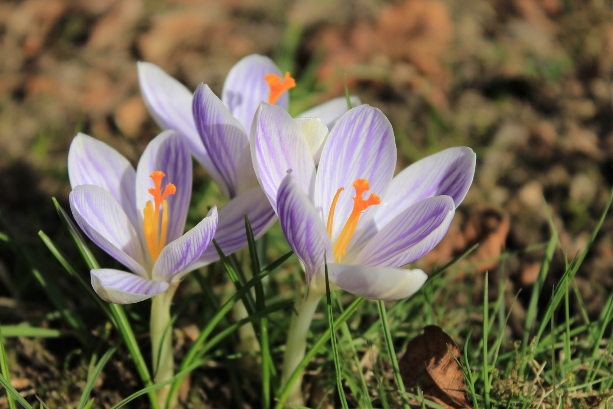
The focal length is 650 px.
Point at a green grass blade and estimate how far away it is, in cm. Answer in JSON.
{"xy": [539, 290], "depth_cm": 18.8}
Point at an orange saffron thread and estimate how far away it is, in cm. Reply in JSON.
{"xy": [154, 214], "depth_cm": 16.3}
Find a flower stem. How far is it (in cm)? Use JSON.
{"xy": [298, 343], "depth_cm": 16.1}
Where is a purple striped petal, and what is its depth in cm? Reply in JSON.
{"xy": [354, 162], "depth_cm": 15.9}
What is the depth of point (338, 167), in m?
0.157
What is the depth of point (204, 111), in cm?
15.4
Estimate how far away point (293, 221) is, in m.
0.135
